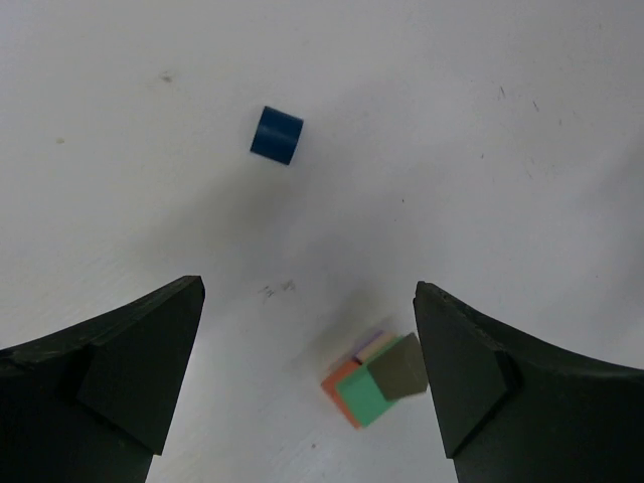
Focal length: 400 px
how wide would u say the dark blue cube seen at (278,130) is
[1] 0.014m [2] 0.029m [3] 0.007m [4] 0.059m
2
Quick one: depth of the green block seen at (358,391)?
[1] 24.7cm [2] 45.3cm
1
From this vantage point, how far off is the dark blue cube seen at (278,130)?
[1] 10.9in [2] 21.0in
1
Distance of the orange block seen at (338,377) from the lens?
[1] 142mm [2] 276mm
2
